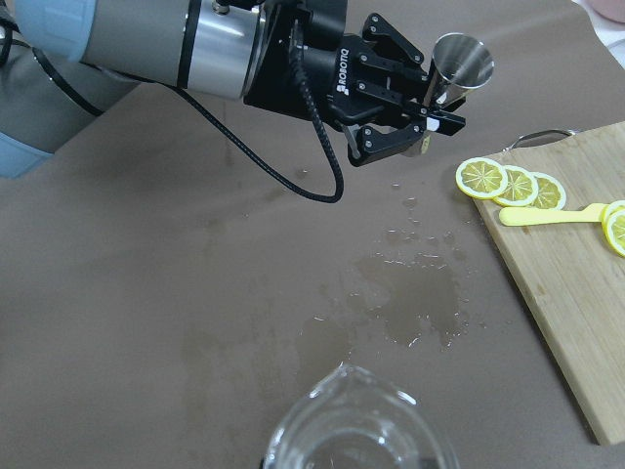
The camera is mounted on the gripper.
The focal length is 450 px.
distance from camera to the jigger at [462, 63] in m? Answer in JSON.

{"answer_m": 0.348}

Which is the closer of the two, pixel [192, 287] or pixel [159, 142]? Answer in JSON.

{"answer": "pixel [192, 287]"}

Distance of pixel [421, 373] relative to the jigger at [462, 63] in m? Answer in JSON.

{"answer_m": 0.293}

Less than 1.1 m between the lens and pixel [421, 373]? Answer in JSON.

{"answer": true}

